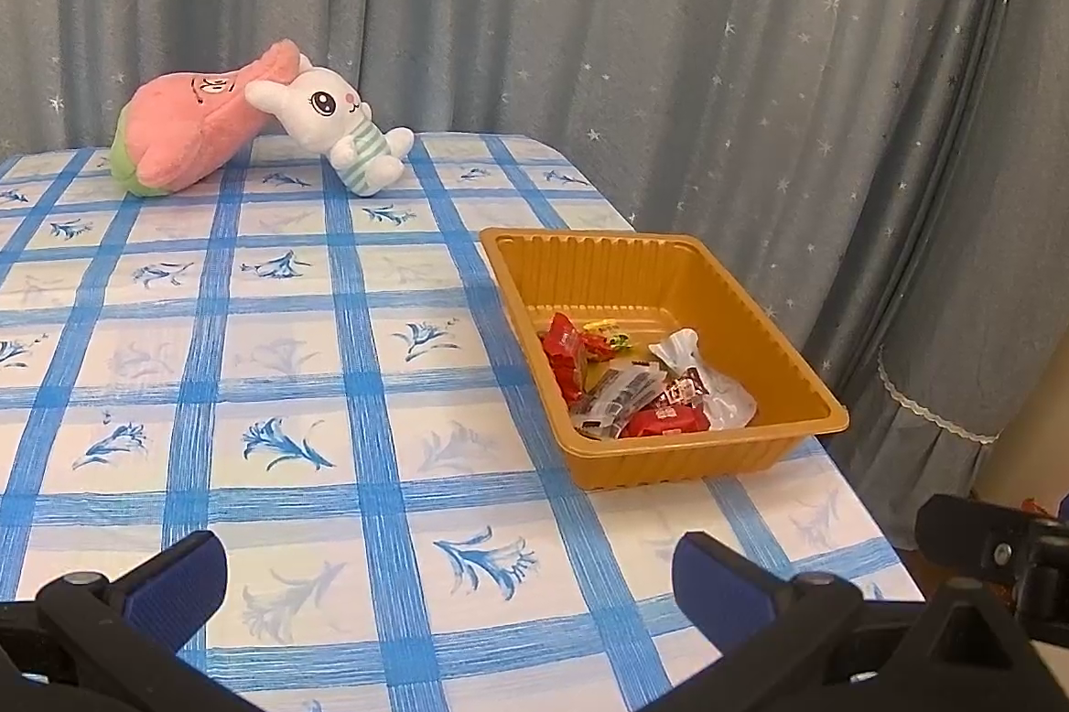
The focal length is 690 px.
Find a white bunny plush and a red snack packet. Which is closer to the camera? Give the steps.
White bunny plush: pixel (318, 108), depth ≈ 66.6 cm
Red snack packet: pixel (562, 343), depth ≈ 47.0 cm
Comparison: 47.0 < 66.6
Closer to the camera: red snack packet
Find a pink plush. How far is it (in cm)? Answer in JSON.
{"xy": [181, 124], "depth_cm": 65.0}
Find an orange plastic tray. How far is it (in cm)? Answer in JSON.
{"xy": [653, 285], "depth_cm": 61.0}
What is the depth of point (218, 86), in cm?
68.1
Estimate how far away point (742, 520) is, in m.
0.418
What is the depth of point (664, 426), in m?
0.449
